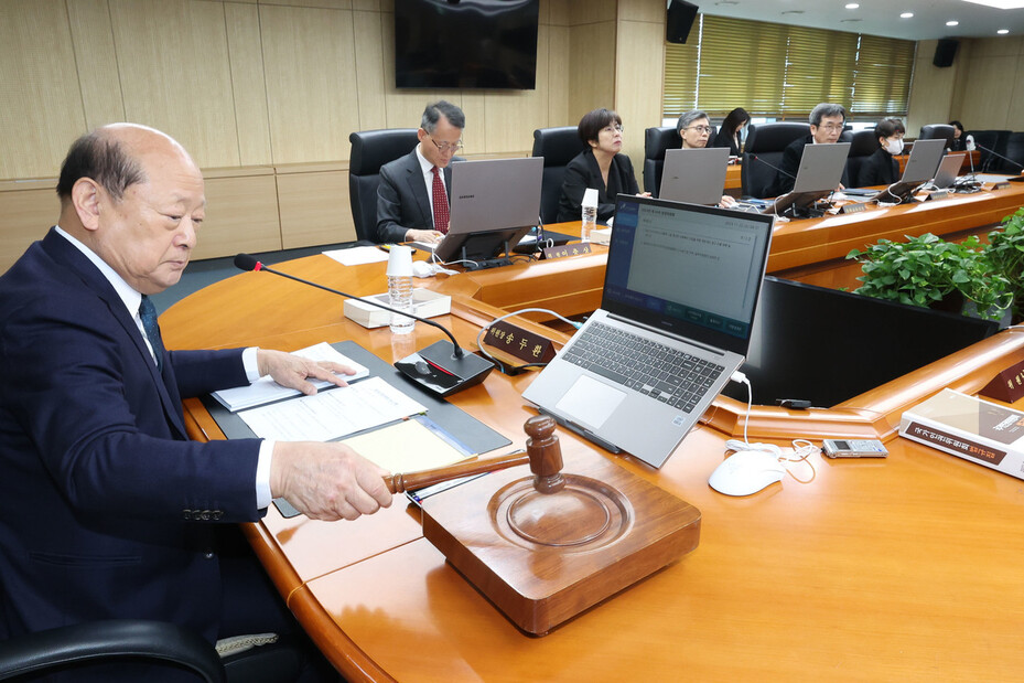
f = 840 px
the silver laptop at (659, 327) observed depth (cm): 118.0
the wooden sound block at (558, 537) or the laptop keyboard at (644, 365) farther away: laptop keyboard
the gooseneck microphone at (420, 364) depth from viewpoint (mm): 1312
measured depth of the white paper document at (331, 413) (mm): 1181
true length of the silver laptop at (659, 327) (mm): 362
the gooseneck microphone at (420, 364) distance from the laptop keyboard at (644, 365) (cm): 36.4
